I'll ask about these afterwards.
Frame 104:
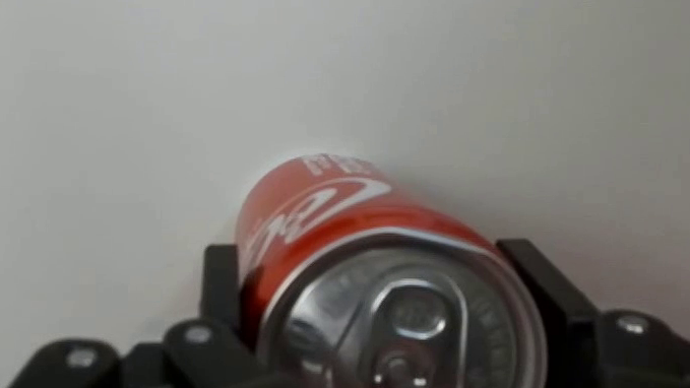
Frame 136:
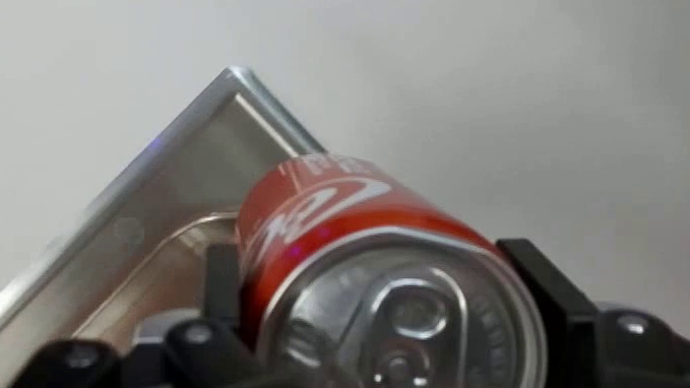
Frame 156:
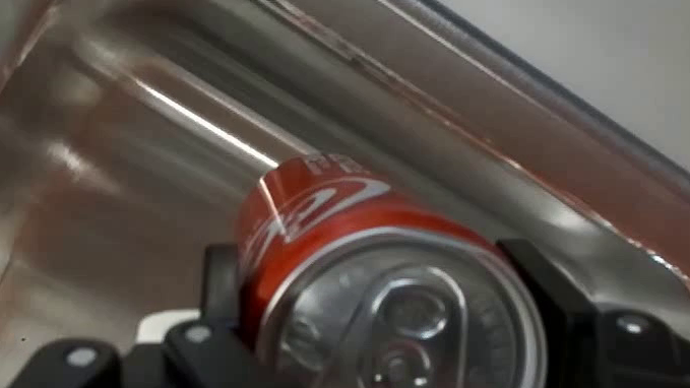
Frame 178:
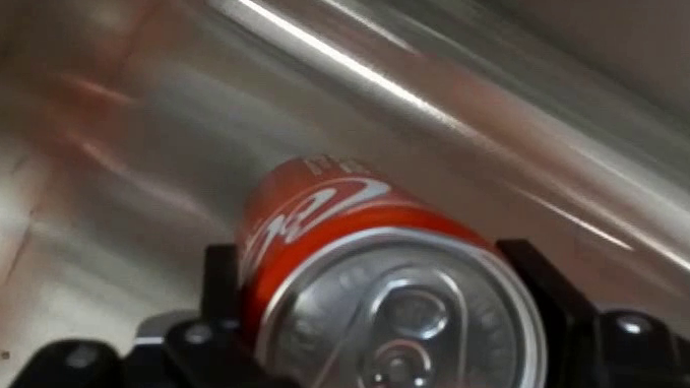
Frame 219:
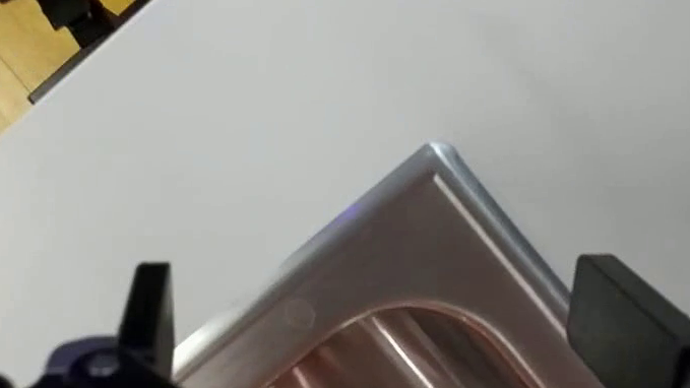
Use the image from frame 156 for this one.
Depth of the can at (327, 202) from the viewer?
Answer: About 0.168 m.
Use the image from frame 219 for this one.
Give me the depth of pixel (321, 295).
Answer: Around 0.294 m.
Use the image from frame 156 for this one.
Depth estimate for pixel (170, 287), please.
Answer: Depth: 0.331 m.
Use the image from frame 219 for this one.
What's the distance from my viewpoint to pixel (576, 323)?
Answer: Looks like 0.167 m.
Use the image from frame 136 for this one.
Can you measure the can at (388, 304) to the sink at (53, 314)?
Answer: Roughly 0.198 m.
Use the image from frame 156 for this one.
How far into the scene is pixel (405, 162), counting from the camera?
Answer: About 0.349 m.
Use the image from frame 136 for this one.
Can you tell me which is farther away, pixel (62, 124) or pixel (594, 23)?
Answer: The farther one is pixel (594, 23).
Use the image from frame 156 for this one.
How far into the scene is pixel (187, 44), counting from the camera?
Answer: Looks like 0.321 m.
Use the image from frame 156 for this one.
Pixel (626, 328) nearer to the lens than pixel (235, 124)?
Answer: Yes
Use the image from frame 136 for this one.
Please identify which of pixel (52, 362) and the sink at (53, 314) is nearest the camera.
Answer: Closer: pixel (52, 362)
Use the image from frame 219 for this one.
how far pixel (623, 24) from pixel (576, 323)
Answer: It comes to 0.169 m.
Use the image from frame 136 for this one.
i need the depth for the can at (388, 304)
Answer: Its depth is about 0.153 m.
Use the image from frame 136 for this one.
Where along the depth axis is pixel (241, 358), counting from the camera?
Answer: 0.114 m.
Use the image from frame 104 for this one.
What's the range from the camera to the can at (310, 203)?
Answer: 0.174 m, roughly.
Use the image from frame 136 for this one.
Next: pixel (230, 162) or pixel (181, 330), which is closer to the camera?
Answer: Pixel (181, 330), by the look of it.
